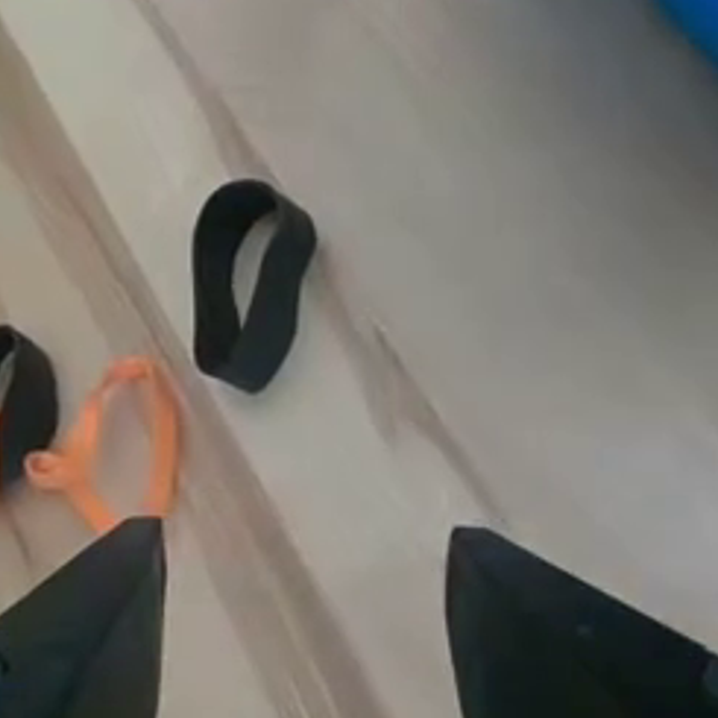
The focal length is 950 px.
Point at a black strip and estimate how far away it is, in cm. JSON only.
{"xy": [235, 350], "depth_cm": 24.0}
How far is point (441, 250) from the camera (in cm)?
23.8
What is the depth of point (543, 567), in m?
0.092
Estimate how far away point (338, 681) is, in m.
0.224
